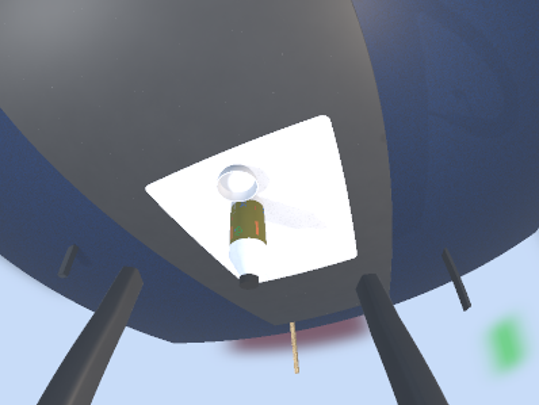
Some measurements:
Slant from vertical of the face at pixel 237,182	90 degrees
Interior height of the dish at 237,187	1.8 cm
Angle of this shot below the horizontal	43 degrees
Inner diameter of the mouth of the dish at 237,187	6.6 cm
